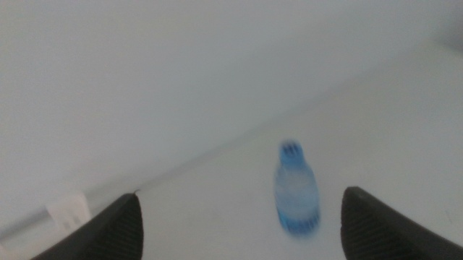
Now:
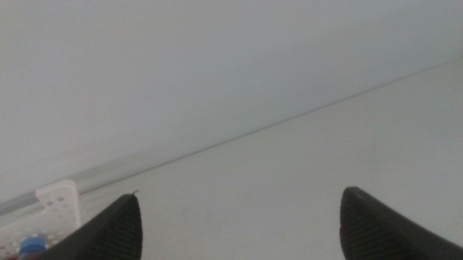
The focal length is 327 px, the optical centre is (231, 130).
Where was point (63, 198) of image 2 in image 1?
[74, 213]
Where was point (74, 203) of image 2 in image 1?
[85, 214]
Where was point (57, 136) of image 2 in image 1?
[62, 156]
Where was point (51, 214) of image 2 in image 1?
[63, 229]
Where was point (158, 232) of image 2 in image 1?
[169, 239]
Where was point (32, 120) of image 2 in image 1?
[38, 143]
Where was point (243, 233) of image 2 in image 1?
[251, 229]
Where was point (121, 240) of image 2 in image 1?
on the gripper
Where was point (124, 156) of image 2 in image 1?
[128, 171]
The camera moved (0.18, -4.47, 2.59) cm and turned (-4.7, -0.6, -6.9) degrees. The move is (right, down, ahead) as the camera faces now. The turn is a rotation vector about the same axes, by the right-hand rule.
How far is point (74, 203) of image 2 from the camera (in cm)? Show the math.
Same point in image 1: (85, 214)
Lens distortion: small
Without the rotation = (85, 214) rotated by (4.7, 0.6, 6.9) degrees = (84, 168)
Parallax in y = 168 − 203 = -35 px
Pixels from centre = 168 − 130 = 38 px
Depth = (focal length × move down − pixels from centre × move ahead) ÷ parallax = (327 × (-4.47) − 38 × 2.59) ÷ (-35) = (-1461.69 − 98.42) ÷ (-35) = -1560.11 ÷ (-35) = 44.6 cm
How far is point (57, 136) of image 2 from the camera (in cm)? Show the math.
Same point in image 1: (62, 156)
Lens distortion: small
Without the rotation = (62, 156) rotated by (4.7, 0.6, 6.9) degrees = (66, 109)
Parallax in y = 109 − 136 = -27 px
Pixels from centre = 109 − 130 = -21 px
Depth = (focal length × move down − pixels from centre × move ahead) ÷ parallax = (327 × (-4.47) − (-21) × 2.59) ÷ (-27) = (-1461.69 − (-54.39)) ÷ (-27) = -1407.3 ÷ (-27) = 52.1 cm
